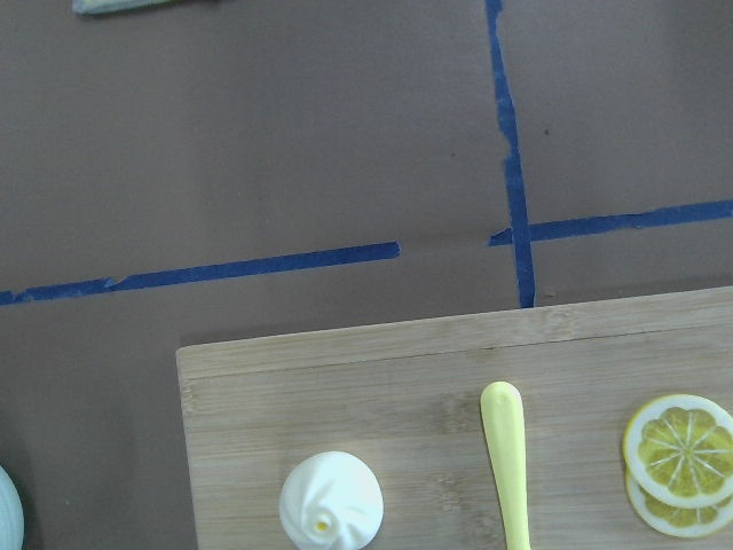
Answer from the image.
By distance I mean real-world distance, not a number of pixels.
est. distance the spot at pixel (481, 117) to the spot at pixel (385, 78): 6.4cm
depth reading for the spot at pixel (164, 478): 35.3cm
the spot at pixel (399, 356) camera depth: 30.9cm
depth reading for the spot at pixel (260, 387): 32.4cm
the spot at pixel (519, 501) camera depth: 29.0cm
